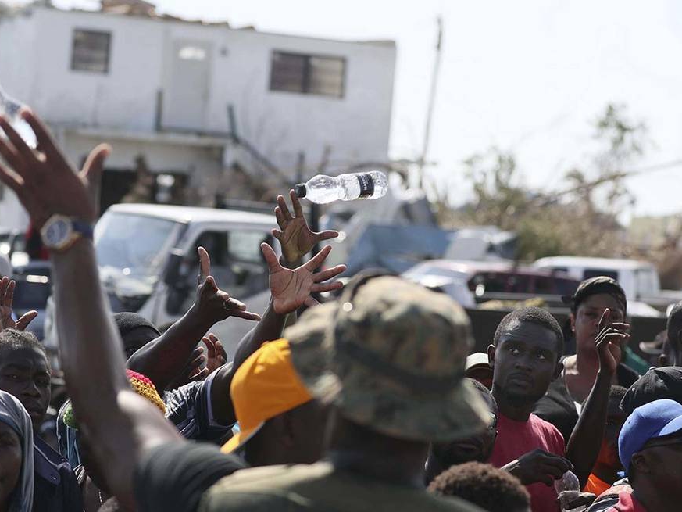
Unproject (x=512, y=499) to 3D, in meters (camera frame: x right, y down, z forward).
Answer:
(0.42, 0.60, 3.03)

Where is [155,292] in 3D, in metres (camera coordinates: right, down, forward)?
(-1.91, 0.38, 12.47)

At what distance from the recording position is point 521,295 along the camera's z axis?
1496 centimetres

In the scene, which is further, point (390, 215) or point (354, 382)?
point (390, 215)

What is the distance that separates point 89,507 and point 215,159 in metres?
30.0

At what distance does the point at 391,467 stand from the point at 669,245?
105 ft

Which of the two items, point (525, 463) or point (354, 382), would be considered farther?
point (525, 463)

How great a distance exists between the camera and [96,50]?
32.8 m

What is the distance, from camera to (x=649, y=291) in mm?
22381

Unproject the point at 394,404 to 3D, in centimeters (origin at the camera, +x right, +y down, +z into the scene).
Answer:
(10, 27, 222)

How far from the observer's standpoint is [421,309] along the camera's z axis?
2.23 m

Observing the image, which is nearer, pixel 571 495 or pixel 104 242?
pixel 571 495

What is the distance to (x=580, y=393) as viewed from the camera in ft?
20.0

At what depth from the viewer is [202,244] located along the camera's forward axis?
13.0 meters

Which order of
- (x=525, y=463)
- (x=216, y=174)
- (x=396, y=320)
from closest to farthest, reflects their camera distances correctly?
(x=396, y=320) → (x=525, y=463) → (x=216, y=174)

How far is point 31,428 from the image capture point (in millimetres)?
3840

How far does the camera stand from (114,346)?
258 centimetres

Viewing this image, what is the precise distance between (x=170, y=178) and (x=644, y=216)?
35.0 metres

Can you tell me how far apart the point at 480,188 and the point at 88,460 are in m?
30.9

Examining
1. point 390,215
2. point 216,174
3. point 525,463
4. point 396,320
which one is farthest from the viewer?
point 216,174

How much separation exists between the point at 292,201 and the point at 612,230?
35.3m

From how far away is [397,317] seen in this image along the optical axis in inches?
87.3

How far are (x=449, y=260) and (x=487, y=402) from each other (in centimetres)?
1815
